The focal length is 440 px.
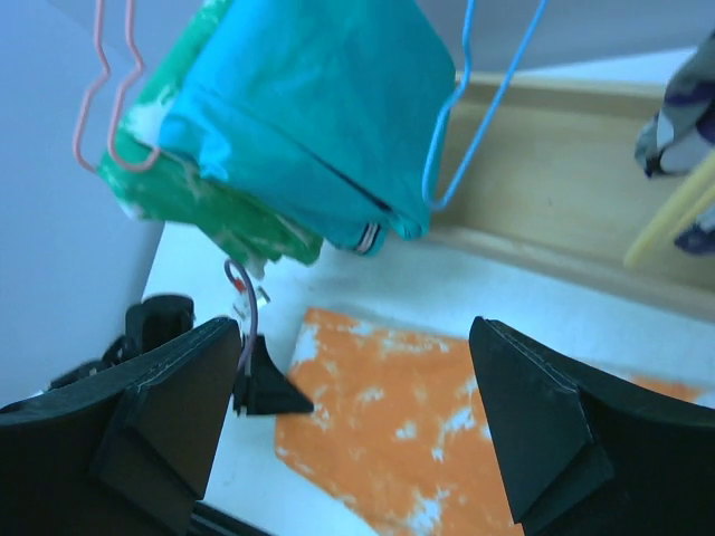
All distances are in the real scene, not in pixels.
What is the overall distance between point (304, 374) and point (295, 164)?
1.072 ft

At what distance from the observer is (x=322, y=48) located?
369 millimetres

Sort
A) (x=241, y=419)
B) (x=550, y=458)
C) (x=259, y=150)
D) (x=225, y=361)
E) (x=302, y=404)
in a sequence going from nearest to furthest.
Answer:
1. (x=550, y=458)
2. (x=225, y=361)
3. (x=259, y=150)
4. (x=302, y=404)
5. (x=241, y=419)

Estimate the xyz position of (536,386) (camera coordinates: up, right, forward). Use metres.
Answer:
(-0.027, 0.041, 0.098)

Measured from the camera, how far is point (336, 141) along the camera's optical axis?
389mm

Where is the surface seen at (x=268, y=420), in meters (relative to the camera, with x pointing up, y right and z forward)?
(-0.228, -0.128, 0.648)

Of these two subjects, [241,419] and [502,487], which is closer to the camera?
[502,487]

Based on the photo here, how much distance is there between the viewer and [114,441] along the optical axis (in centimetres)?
7.4

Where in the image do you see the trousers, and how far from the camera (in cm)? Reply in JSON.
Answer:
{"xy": [402, 424], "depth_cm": 53.6}

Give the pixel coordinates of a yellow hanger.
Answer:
(670,218)

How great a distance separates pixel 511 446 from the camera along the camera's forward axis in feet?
0.375

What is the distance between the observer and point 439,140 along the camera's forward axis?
48.5 cm

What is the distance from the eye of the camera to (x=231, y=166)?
33.1 centimetres

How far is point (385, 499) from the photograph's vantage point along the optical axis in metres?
0.506

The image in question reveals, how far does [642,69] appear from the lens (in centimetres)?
55.7

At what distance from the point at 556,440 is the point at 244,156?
30.2cm

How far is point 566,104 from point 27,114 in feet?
2.654

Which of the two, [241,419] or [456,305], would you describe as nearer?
[456,305]

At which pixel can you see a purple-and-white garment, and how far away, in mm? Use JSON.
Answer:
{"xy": [682, 123], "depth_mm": 223}

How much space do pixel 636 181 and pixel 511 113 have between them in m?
0.189
